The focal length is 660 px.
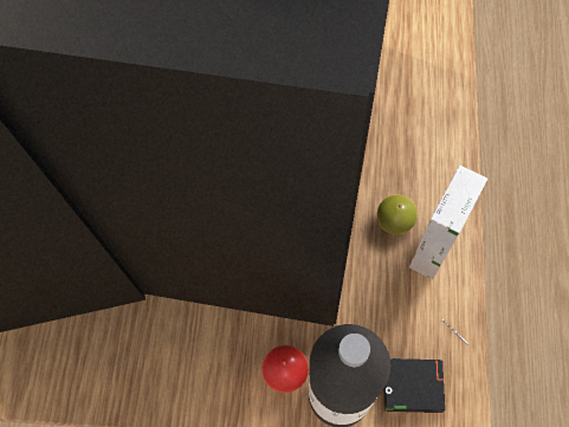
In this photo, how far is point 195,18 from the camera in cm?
44.6

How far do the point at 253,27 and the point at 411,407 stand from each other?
61.9 centimetres

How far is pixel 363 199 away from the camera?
104.4cm

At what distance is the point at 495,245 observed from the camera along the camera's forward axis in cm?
199.3

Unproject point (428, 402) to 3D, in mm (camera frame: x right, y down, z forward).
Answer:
(196, 257, 888)

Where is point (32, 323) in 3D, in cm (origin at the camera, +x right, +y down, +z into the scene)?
(-36.9, 16.1, 96.8)

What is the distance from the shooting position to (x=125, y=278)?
2.914 ft

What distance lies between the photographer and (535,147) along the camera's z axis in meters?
2.123

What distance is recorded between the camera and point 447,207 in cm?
82.9

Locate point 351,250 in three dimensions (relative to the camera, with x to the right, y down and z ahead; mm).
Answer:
(103, 56, 1010)

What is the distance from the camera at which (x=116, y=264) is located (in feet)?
2.745

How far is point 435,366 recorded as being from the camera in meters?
0.908

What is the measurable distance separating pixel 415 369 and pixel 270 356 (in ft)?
0.663

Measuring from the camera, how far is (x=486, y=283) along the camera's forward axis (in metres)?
1.947
